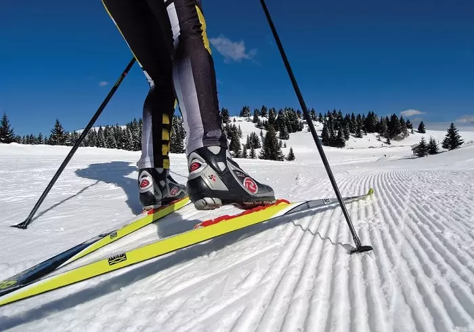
Question: What distance is the black ski boot at (223,181) from the camera at? Answer in inches.
Answer: 36 inches

Question: Point (59,280) to the black ski boot at (223,181), how far? Answer in inches.
Answer: 18 inches

Question: Point (235,190) and point (191,139): distance? Answer in inches.
Answer: 7 inches

Question: How much distance separates the camera from point (227,183)? Answer in inches.
Answer: 36 inches

